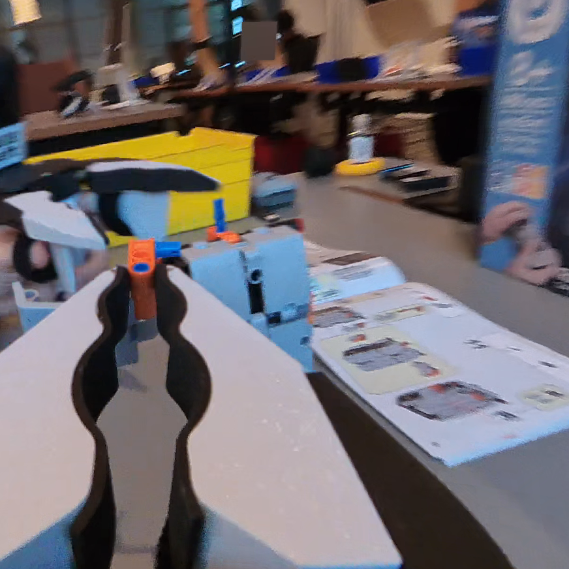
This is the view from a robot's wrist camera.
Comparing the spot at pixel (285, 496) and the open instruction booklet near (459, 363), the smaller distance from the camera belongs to the spot at pixel (285, 496).
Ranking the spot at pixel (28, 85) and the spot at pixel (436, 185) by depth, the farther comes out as the spot at pixel (28, 85).
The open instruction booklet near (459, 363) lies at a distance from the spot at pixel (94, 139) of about 66.4 in.
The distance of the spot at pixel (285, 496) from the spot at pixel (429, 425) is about 9.6 in.
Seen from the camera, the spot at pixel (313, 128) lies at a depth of 174.7 in.
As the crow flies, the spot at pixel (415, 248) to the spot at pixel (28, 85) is 106.1 in.
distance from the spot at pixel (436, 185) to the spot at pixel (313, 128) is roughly 150.2 in
